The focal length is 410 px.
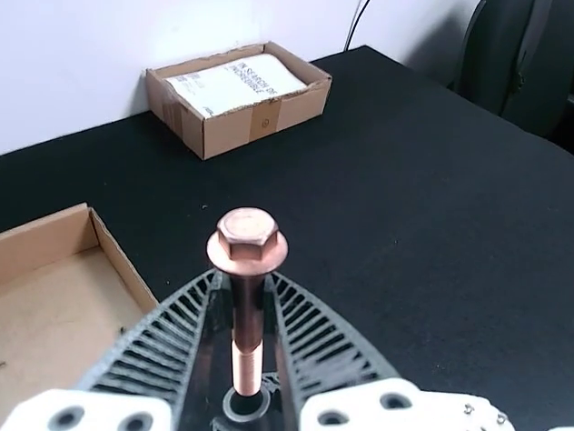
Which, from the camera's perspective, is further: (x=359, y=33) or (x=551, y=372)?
(x=359, y=33)

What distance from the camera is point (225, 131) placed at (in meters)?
0.439

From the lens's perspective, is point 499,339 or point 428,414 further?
point 499,339

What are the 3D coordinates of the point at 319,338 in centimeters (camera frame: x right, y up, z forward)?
(0.7, -2.7, 9.2)

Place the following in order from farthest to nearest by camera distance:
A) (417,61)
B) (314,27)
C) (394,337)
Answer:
(417,61)
(314,27)
(394,337)

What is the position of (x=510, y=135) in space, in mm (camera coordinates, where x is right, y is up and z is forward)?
(327, 116, 613)

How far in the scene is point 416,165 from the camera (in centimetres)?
51.2

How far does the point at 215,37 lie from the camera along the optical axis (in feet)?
1.623

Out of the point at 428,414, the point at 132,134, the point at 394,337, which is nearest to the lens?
the point at 428,414

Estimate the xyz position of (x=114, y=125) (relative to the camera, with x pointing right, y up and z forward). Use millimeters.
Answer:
(-191, 99, 453)

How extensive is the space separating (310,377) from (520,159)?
1.934ft

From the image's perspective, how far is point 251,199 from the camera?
41.4 centimetres

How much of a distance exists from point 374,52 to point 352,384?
29.55 inches

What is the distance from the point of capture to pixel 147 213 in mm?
373

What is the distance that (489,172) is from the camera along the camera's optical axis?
0.533 metres

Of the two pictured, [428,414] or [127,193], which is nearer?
[428,414]

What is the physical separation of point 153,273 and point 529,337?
32.2 cm

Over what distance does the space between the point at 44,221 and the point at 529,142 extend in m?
0.623

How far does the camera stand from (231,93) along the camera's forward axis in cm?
46.1

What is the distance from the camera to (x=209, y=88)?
458 millimetres

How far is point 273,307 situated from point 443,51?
94.1cm

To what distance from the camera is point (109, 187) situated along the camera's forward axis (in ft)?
1.268

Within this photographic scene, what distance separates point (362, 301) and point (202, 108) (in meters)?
0.251
